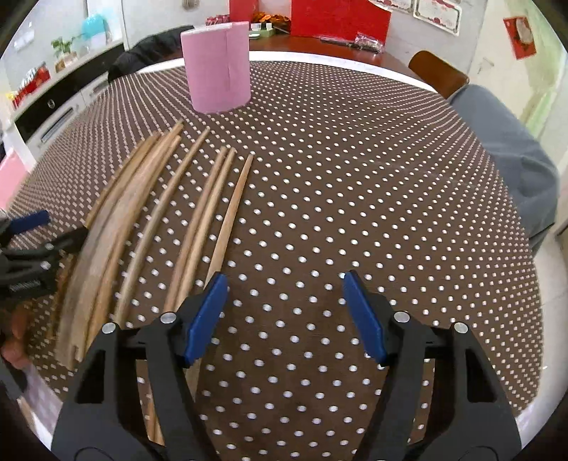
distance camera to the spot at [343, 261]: 13.4 cm
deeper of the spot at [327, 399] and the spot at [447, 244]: the spot at [447, 244]
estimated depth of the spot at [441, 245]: 14.1 cm
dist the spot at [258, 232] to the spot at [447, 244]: 15.0 cm
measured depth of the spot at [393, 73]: 39.3 cm
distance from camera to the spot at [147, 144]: 19.8 cm
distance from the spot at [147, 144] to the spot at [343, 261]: 22.7 cm
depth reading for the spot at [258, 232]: 14.5 cm
